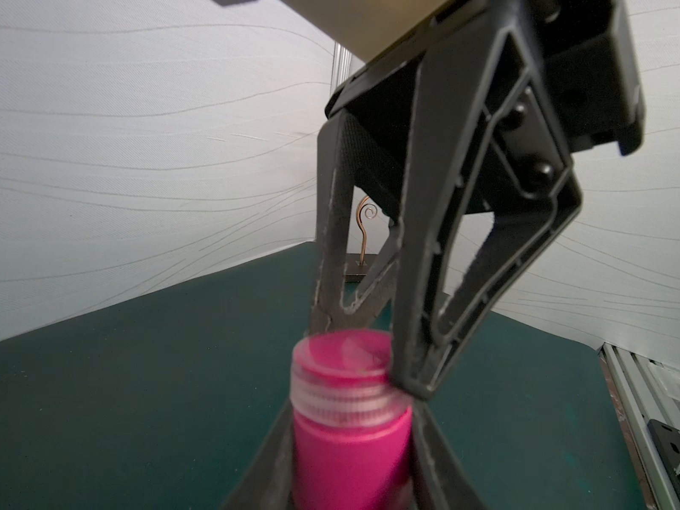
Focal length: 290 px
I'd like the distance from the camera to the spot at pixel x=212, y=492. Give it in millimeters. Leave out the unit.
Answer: 264
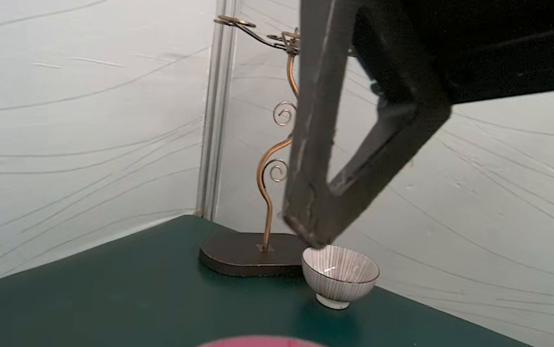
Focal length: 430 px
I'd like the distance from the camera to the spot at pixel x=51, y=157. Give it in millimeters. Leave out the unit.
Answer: 572
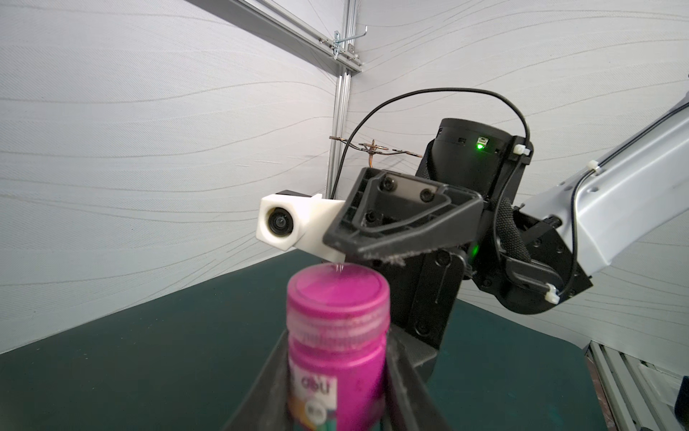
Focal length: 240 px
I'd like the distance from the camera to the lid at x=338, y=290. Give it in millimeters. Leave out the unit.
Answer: 80
